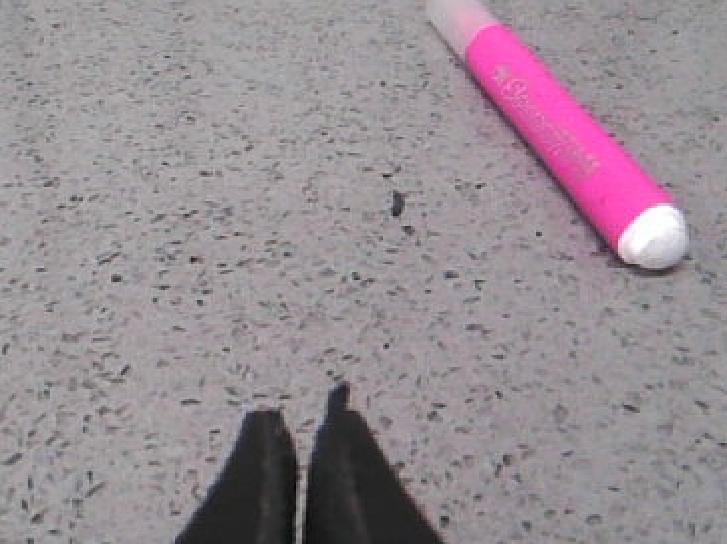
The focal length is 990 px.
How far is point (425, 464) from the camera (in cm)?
17.7
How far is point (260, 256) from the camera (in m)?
0.225
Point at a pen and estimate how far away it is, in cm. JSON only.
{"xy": [627, 208], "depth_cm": 21.7}
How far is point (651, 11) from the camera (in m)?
0.332
